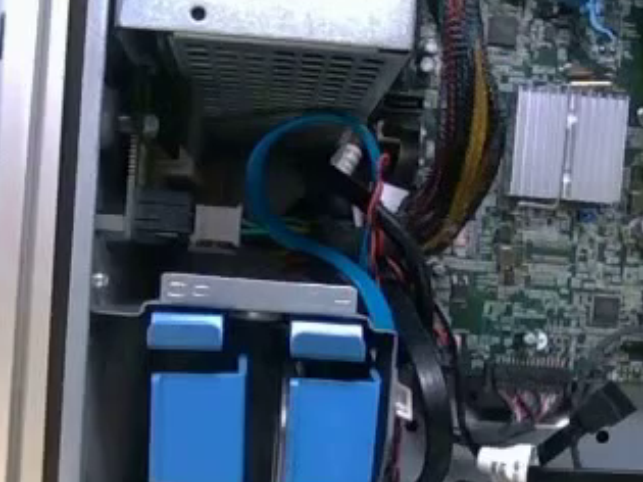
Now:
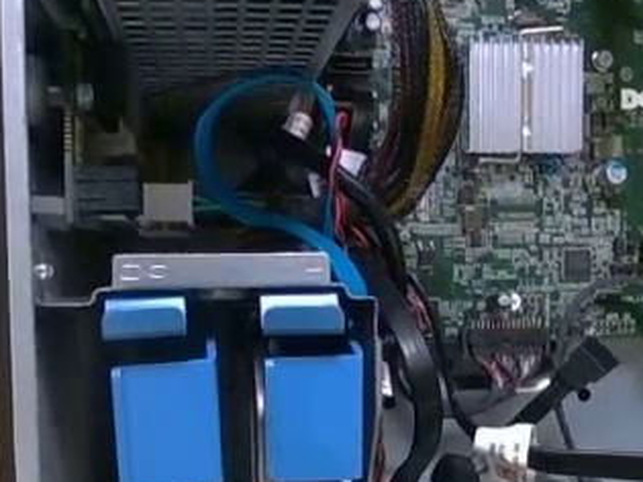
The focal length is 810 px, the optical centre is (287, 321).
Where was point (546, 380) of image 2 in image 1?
[565, 419]
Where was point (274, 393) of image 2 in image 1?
[296, 410]
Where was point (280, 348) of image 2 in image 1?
[306, 369]
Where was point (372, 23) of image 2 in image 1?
[426, 65]
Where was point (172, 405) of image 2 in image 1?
[203, 412]
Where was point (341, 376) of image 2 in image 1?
[359, 400]
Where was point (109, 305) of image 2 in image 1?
[155, 317]
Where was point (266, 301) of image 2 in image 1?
[296, 326]
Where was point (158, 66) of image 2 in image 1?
[220, 99]
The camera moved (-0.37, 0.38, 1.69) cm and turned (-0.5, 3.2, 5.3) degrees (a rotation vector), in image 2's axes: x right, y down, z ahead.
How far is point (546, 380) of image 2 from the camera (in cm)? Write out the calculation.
Match in image 1: (565, 419)
Lens distortion: small
Without the rotation = (565, 419) rotated by (0.5, -3.2, -5.3) degrees = (523, 387)
Disparity in x = 523 − 546 = -23 px
Pixels from centre = 523 − 287 = 236 px
Depth = (focal length × move right − pixels from centre × move ahead) / disparity = (810 × (-0.37) − 236 × 1.69) / (-23) = (-299.7 − 398.84) / (-23) = -698.54 / (-23) = 30.4 cm
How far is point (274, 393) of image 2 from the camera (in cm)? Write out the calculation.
Match in image 1: (296, 410)
Lens distortion: small
Without the rotation = (296, 410) rotated by (0.5, -3.2, -5.3) degrees = (259, 404)
Disparity in x = 259 − 274 = -15 px
Pixels from centre = 259 − 287 = -28 px
Depth = (focal length × move right − pixels from centre × move ahead) / disparity = (810 × (-0.37) − (-28) × 1.69) / (-15) = (-299.7 − (-47.32)) / (-15) = -252.38 / (-15) = 16.8 cm
